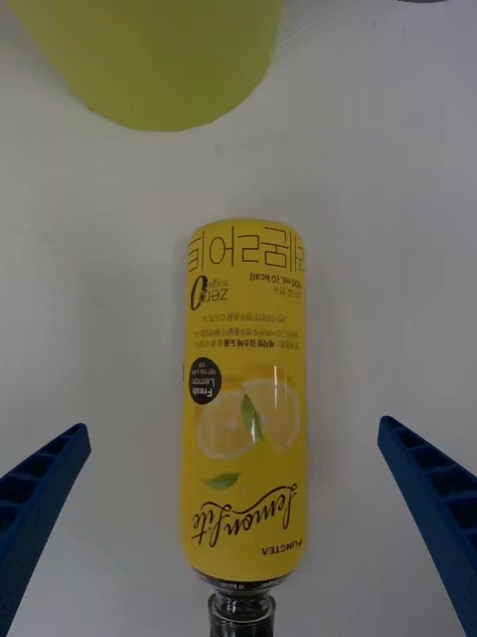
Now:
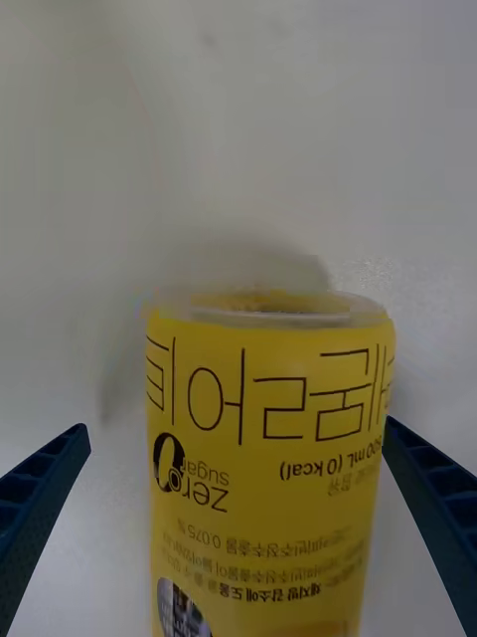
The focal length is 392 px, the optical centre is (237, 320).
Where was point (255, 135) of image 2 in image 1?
[238, 187]
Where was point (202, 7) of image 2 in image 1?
[212, 138]
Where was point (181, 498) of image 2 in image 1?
[205, 303]
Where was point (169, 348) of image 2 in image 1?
[201, 237]
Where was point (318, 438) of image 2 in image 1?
[266, 263]
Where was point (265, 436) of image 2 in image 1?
[243, 260]
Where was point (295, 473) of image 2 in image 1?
[257, 278]
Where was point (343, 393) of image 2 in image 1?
[275, 246]
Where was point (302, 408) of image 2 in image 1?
[258, 248]
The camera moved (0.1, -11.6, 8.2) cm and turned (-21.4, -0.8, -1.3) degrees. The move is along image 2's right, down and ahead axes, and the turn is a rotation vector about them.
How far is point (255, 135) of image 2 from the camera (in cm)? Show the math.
Match in image 1: (238, 187)
Lens distortion: small
Corrected for the turn = (238, 187) rotated by (21.4, 0.8, 1.3) degrees = (250, -10)
Disparity in y = -10 - 135 = -145 px
Pixels from centre = -10 - 320 = -330 px
Depth = (focal length * move down - pixels from centre * move ahead) / disparity = (392 * (-11.6) - (-330) * 8.2) / (-145) = (-4547.2 - (-2706)) / (-145) = -1841.2 / (-145) = 12.7 cm
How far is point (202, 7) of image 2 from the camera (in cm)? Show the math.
Match in image 1: (212, 138)
Lens distortion: small
Corrected for the turn = (212, 138) rotated by (21.4, 0.8, 1.3) degrees = (218, -91)
Disparity in y = -91 - 7 = -98 px
Pixels from centre = -91 - 320 = -411 px
Depth = (focal length * move down - pixels from centre * move ahead) / disparity = (392 * (-11.6) - (-411) * 8.2) / (-98) = (-4547.2 - (-3370.2)) / (-98) = -1177 / (-98) = 12.0 cm
